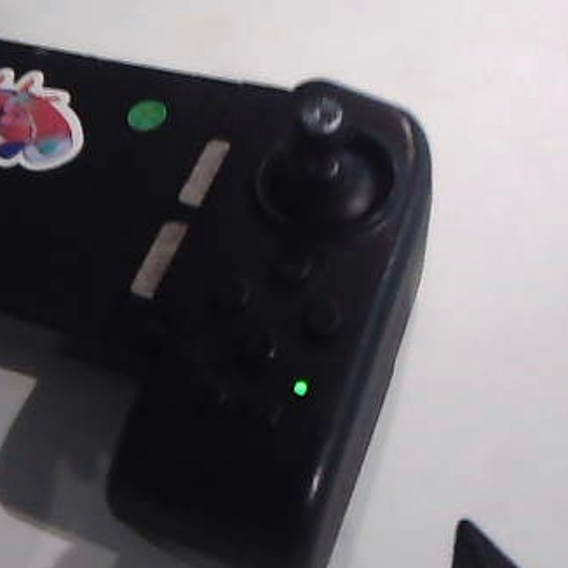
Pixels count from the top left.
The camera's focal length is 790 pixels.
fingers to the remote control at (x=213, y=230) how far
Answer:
3.1 in
